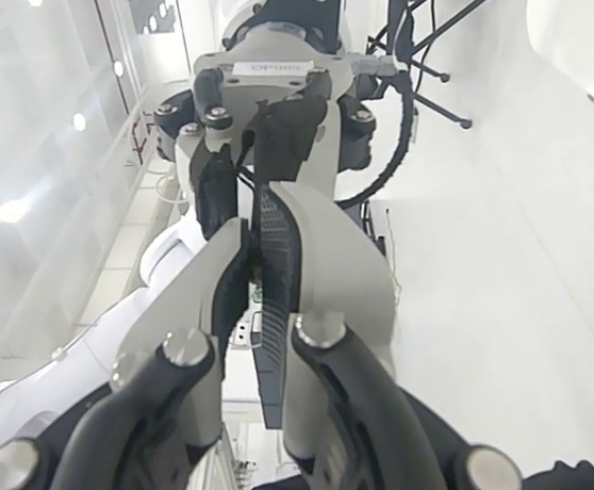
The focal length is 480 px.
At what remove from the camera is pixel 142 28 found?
638.7cm

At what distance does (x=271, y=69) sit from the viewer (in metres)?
0.20

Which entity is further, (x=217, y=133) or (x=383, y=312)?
(x=217, y=133)

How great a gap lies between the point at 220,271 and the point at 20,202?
5746 mm

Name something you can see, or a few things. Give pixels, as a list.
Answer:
- black ribbed zip tie [275,298]

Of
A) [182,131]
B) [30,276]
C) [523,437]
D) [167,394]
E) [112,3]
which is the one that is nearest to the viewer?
[167,394]

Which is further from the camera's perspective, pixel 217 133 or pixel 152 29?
pixel 152 29

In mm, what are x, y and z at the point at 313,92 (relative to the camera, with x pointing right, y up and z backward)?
(5, 61, -185)

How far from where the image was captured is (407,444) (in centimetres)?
7.3

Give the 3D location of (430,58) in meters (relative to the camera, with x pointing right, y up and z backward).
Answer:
(0.888, 1.282, -3.238)

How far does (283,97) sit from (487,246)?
2.41 m

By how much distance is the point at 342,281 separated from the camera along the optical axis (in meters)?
0.10

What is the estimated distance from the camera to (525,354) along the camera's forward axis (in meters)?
2.04

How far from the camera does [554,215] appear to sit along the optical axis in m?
1.78

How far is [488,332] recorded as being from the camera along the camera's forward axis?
2.41m

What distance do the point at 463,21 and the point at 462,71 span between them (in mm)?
267

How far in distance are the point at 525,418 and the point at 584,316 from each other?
635 millimetres

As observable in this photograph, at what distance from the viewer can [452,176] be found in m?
2.90
